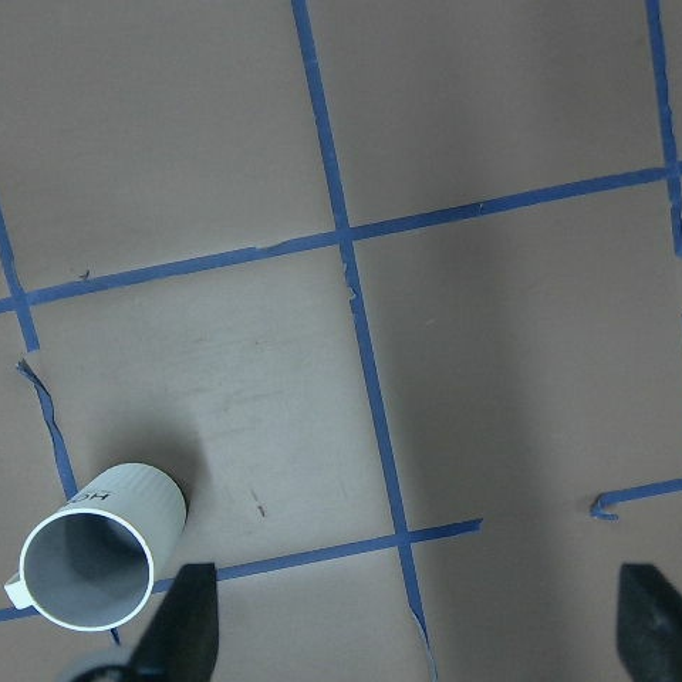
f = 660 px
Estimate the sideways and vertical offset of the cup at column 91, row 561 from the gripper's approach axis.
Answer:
It's 20.8 centimetres to the left and 13.3 centimetres down.
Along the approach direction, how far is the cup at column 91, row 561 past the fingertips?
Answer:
Estimated 29.5 centimetres.
